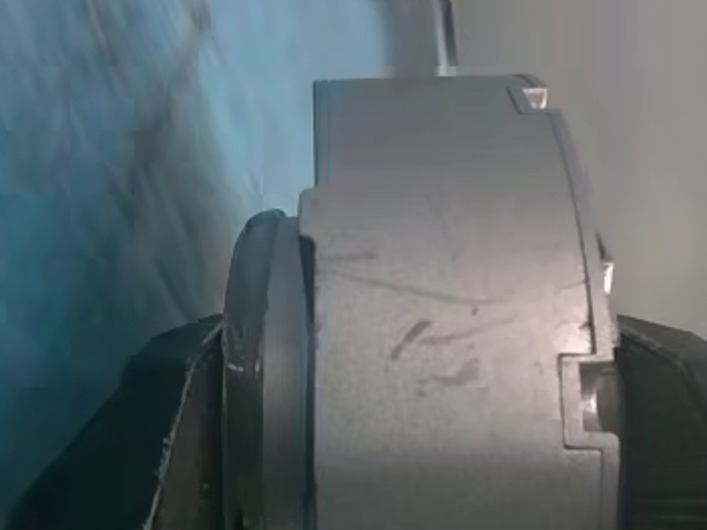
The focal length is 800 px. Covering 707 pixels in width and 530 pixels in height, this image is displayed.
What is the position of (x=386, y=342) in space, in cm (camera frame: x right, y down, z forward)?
(0.3, 0.8, 8.2)

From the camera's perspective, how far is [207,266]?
160 millimetres

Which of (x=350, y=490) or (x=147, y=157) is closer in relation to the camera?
(x=350, y=490)

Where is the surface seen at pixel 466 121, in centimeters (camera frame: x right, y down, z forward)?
(1.5, -1.9, 10.6)

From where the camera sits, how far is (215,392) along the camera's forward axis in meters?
0.09

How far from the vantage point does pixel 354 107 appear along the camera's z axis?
109 millimetres

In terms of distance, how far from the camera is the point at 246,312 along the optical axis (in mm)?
89

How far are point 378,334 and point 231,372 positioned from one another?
0.02 metres

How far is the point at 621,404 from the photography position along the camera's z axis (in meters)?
0.09

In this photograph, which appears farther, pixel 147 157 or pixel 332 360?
pixel 147 157

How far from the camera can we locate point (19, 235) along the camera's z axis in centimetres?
9.9

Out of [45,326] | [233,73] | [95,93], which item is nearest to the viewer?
[45,326]

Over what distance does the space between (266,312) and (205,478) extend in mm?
19

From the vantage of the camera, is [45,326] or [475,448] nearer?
[475,448]

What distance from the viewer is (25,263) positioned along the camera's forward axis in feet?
0.33

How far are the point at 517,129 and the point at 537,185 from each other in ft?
0.04

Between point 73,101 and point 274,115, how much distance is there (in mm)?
106

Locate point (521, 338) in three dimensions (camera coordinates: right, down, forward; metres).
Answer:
(0.017, 0.008, 0.083)

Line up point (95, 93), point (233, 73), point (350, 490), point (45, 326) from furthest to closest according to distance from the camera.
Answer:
point (233, 73)
point (95, 93)
point (45, 326)
point (350, 490)

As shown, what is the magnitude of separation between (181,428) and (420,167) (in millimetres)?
44

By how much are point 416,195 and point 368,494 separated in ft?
0.12

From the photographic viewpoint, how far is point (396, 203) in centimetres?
9.3

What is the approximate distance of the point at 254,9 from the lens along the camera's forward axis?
8.20 inches
